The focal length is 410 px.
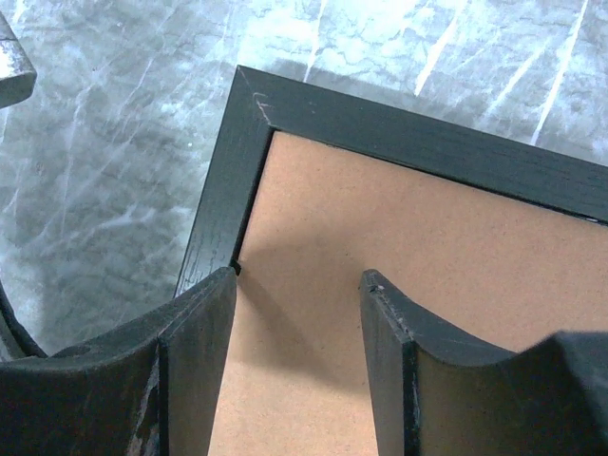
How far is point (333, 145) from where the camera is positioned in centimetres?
15.0

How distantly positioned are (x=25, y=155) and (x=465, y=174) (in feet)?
0.614

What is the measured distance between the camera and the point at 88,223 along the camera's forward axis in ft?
0.607

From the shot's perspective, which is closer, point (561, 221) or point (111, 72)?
point (561, 221)

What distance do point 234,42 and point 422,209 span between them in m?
0.104

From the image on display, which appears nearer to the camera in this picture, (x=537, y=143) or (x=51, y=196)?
(x=537, y=143)

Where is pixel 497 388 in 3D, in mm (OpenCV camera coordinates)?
(21, 17, 43)

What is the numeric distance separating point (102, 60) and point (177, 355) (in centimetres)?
15.0

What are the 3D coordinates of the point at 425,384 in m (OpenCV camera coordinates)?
(0.018, 0.024, 0.062)

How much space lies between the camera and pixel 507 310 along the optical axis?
0.152 metres

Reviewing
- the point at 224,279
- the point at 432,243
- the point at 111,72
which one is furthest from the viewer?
the point at 111,72

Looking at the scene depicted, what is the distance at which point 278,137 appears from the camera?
0.153 m

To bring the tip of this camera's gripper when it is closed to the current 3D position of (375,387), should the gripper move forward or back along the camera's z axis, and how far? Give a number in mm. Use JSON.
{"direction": "back", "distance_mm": 41}

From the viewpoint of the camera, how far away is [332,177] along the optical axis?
15.3 centimetres

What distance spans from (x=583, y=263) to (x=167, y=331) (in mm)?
144

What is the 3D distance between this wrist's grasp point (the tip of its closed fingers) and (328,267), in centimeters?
1.4

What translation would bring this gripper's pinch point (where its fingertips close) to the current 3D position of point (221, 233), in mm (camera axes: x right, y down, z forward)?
(-28, -16, 5)

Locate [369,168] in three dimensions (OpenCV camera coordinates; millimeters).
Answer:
(24, -22, 151)

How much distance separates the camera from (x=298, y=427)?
0.161m

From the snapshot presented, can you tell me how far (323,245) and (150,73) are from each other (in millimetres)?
106

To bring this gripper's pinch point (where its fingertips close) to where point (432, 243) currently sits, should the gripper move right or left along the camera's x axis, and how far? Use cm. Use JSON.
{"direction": "right", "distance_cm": 5.0}

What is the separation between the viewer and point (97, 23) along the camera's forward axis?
0.178 meters

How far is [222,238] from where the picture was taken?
15.5 centimetres

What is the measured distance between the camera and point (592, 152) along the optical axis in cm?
16.2

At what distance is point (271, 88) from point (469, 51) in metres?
0.083

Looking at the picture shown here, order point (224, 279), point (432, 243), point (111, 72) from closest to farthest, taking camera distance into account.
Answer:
point (224, 279) < point (432, 243) < point (111, 72)

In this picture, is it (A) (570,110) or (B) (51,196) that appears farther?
(B) (51,196)
